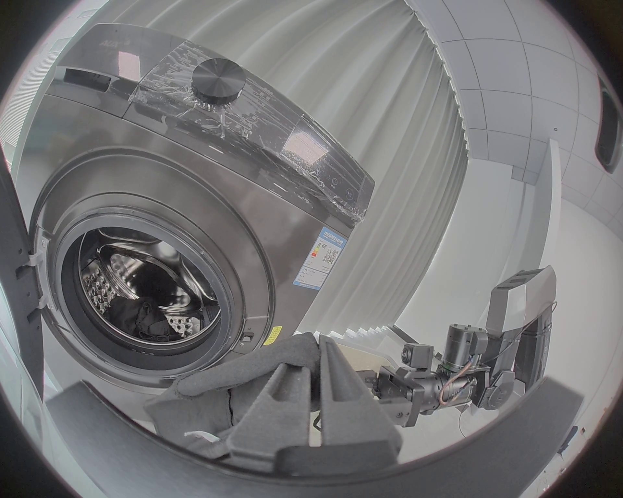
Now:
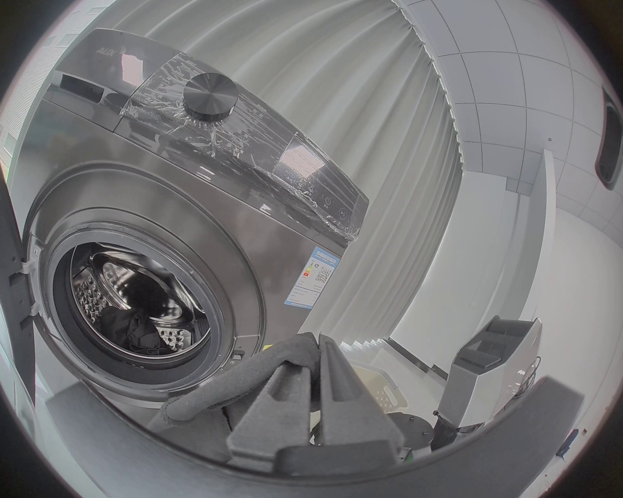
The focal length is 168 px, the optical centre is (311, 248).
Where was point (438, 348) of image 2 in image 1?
[441, 335]
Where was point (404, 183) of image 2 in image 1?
[409, 169]
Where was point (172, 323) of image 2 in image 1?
[180, 311]
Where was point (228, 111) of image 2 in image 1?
[236, 94]
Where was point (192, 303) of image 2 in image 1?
[200, 291]
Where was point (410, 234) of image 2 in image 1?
[415, 221]
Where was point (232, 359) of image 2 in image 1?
[241, 341]
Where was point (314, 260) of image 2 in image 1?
[321, 240]
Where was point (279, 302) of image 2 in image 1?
[288, 282]
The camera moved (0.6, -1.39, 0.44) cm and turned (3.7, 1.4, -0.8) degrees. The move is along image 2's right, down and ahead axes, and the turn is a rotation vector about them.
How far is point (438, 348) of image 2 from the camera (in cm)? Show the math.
In image 1: (441, 335)
Lens distortion: too large to triangulate
Depth ≈ 160.9 cm
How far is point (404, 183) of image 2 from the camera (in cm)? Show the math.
In image 1: (409, 169)
Lens distortion: too large to triangulate
Depth ≈ 103.4 cm
